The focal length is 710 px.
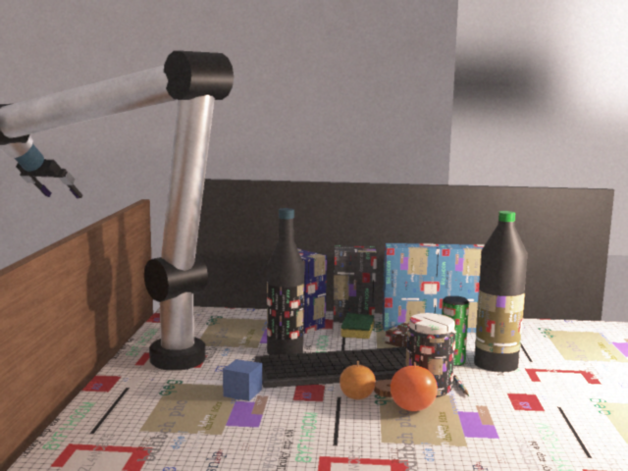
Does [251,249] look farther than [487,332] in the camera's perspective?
Yes

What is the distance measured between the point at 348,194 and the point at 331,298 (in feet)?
0.975

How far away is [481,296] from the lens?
1.395 metres

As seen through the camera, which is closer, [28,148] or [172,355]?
[172,355]

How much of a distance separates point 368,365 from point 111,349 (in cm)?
54.8

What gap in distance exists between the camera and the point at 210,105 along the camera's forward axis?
1261 millimetres

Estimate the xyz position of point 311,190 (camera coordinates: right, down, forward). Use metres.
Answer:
(-0.007, -0.121, 1.929)

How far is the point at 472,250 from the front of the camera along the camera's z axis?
5.182 feet

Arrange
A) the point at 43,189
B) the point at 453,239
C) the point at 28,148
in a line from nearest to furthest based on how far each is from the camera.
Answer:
the point at 28,148 → the point at 43,189 → the point at 453,239

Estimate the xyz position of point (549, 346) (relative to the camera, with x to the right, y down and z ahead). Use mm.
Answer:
(510, 241, 1540)

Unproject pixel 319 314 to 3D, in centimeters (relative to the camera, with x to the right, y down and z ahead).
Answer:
(1.2, 18.0, 161.9)

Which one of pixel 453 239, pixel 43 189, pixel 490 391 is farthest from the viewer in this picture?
pixel 453 239

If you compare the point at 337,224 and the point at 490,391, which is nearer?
the point at 490,391

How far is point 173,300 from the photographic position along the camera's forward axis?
1370 mm

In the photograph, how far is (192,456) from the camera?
106.0cm

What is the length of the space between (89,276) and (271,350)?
38.9 centimetres

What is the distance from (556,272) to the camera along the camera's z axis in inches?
75.89

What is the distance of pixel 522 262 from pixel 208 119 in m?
0.647

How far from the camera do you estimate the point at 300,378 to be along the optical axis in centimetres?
131.7

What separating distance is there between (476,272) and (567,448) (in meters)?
0.548

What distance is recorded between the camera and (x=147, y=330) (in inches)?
63.12

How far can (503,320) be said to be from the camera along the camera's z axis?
137.3cm

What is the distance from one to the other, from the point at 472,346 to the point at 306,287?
38.1 centimetres
